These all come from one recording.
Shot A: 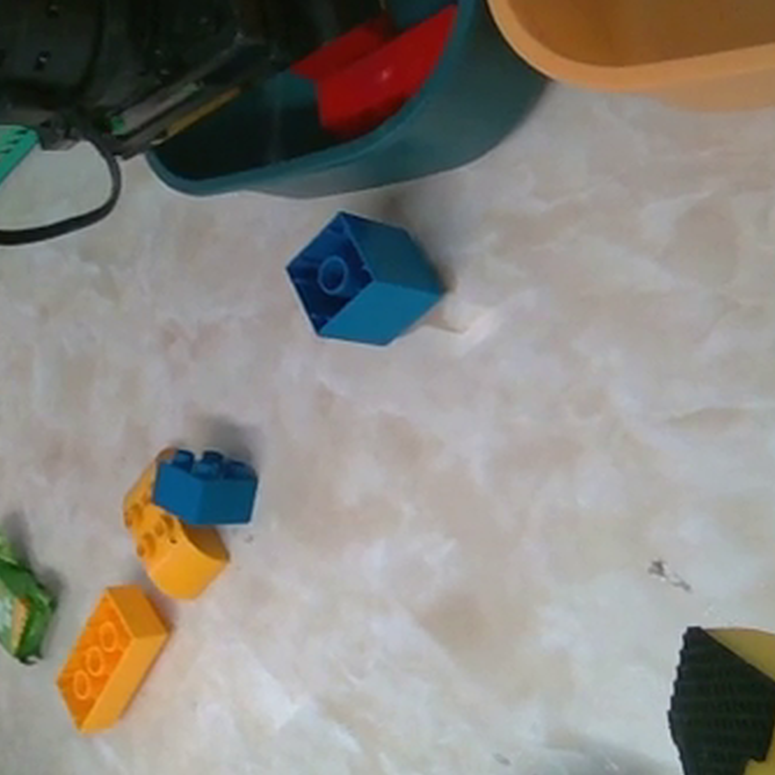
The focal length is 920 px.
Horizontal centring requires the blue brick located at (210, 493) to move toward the right.
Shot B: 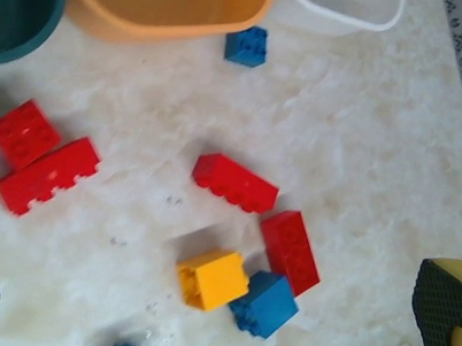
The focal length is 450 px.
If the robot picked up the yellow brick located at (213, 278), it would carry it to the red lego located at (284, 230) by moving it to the right in the frame.
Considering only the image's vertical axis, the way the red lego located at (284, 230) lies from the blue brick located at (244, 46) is down.
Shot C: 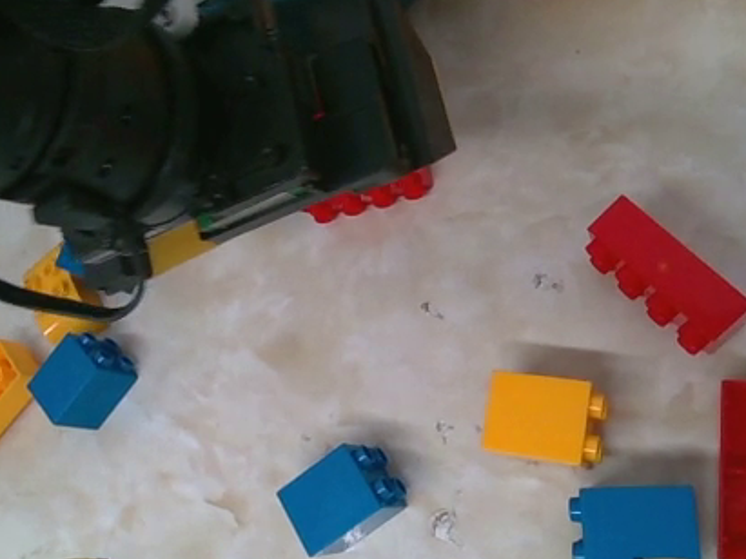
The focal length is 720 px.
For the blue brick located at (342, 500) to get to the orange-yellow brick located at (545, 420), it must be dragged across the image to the right.
